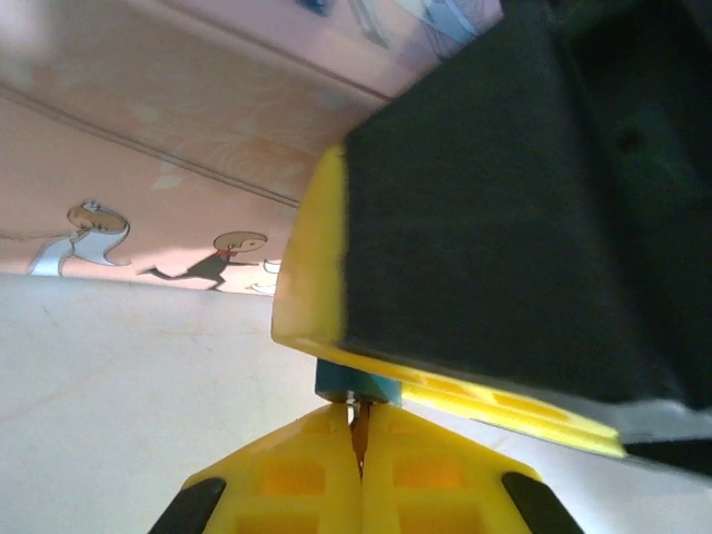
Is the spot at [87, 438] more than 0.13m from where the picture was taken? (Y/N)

N

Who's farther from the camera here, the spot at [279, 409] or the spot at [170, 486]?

spot at [279, 409]

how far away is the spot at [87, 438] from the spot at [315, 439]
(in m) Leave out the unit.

0.062

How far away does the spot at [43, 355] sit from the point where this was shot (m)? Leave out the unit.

0.103

